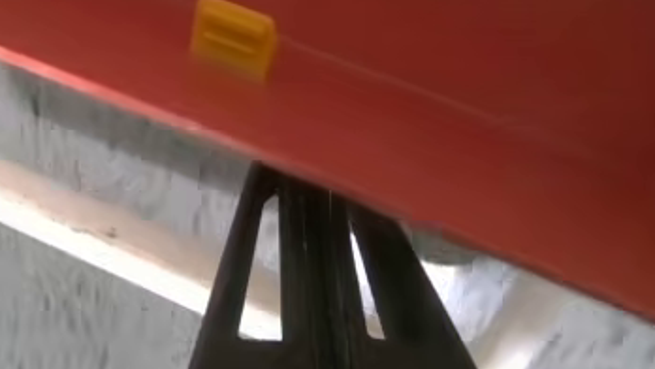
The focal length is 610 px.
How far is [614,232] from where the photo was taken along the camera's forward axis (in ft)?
0.367

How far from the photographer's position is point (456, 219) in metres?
0.094

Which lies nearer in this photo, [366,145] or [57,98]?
[366,145]

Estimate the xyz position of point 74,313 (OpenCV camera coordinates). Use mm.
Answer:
(-83, 42, 192)

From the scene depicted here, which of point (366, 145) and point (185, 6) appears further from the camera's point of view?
point (185, 6)

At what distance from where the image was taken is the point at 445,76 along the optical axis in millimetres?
146

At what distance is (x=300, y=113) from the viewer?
11.2cm

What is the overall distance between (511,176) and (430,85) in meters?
0.035

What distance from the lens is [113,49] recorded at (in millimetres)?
109

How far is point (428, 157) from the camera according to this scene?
11.5 centimetres

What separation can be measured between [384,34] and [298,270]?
73mm

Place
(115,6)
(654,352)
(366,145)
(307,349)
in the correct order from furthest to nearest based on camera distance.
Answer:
1. (654,352)
2. (115,6)
3. (366,145)
4. (307,349)

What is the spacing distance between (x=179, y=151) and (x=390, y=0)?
68mm

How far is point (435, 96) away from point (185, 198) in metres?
0.074

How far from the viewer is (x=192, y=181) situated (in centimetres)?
16.8

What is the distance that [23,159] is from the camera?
17.6 cm

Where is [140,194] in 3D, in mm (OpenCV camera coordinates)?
(-54, 3, 173)

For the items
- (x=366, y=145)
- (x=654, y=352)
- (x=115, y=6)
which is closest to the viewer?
(x=366, y=145)

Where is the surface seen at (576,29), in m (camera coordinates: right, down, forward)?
(0.053, -0.034, 0.138)

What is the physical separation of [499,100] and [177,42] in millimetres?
74

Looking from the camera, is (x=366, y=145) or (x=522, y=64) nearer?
(x=366, y=145)

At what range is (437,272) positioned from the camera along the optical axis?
6.42 inches
